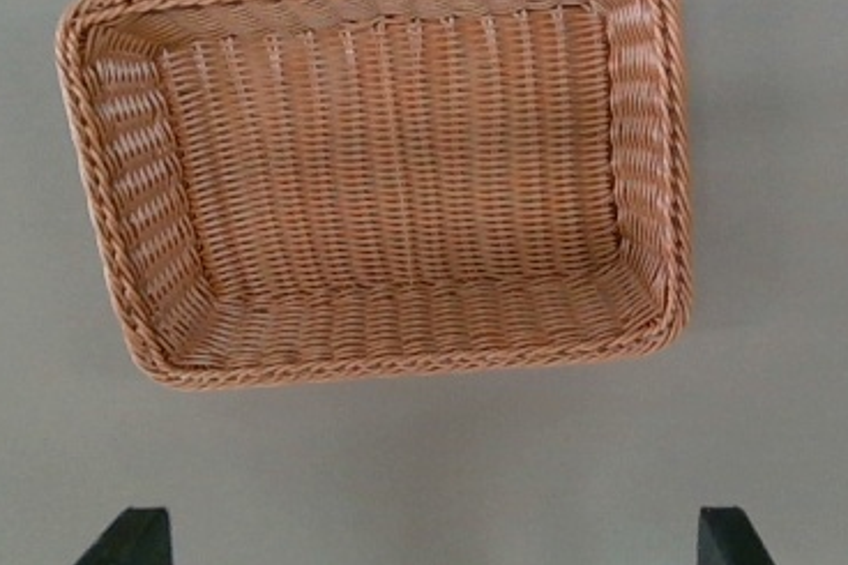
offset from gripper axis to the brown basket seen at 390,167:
Left by 55 mm, then up by 41 mm.
